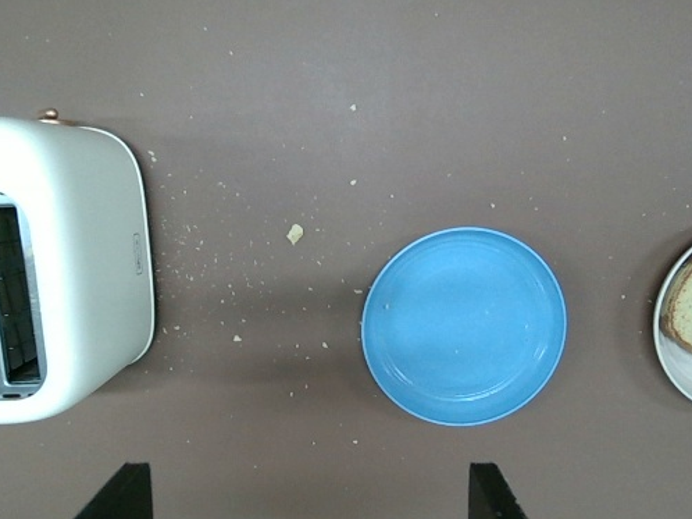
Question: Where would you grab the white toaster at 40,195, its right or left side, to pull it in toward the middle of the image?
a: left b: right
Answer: b

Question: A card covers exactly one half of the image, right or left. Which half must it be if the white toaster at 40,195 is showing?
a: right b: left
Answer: a

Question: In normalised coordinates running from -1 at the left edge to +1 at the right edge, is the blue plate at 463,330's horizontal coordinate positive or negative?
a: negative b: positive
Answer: b

